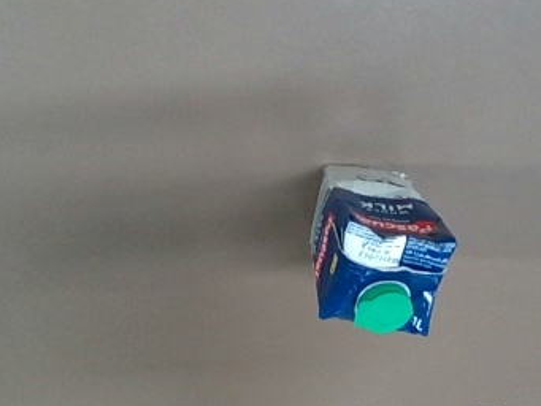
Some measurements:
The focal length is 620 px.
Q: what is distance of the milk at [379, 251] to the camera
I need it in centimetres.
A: 34.1 centimetres
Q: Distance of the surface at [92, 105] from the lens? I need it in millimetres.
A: 543 millimetres
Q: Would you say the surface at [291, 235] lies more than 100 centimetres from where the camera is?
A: no
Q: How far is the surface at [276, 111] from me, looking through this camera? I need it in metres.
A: 0.529 metres
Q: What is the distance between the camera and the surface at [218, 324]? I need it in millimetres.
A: 594 millimetres
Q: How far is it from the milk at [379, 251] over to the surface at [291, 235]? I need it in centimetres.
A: 22.4 centimetres
